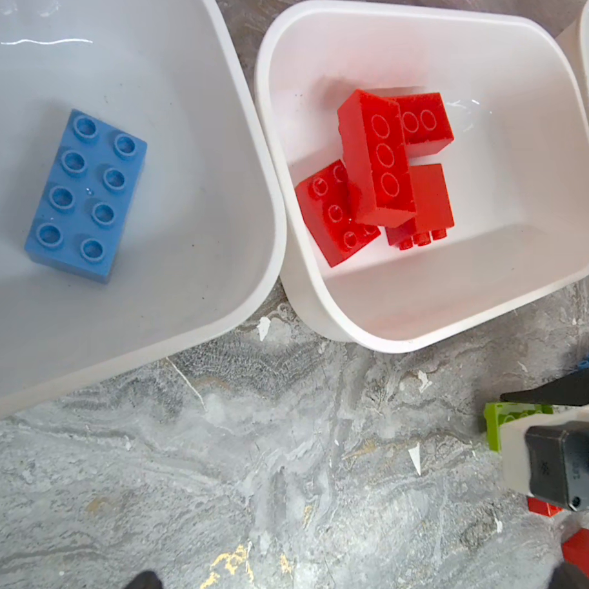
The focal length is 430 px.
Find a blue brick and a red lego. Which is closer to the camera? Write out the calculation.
Blue brick: pixel (99, 160), depth ≈ 19.2 cm
Red lego: pixel (369, 117), depth ≈ 23.6 cm
Comparison: 19.2 < 23.6
Answer: blue brick
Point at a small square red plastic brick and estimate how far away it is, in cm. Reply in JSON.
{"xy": [322, 193], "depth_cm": 24.1}
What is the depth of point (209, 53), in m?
0.19
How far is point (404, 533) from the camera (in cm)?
28.1
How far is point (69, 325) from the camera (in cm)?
19.7
